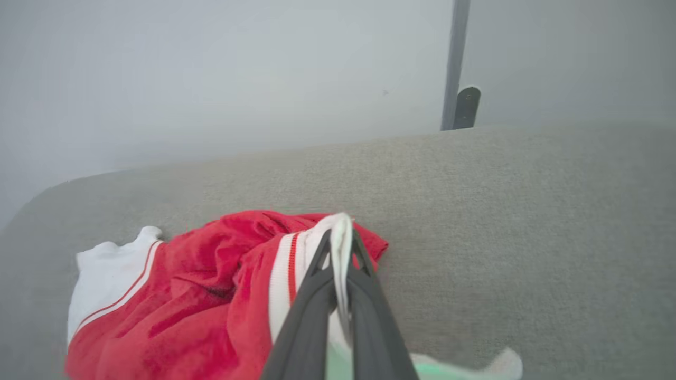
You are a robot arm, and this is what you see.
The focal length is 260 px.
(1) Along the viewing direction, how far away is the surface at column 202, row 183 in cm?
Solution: about 36.8cm
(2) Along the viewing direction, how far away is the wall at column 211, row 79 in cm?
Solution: about 44.3cm
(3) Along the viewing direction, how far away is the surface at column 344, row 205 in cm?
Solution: about 28.7cm
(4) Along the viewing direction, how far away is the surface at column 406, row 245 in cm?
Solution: about 24.3cm
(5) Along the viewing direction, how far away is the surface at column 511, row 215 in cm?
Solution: about 24.0cm
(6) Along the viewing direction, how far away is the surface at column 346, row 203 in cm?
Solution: about 28.7cm
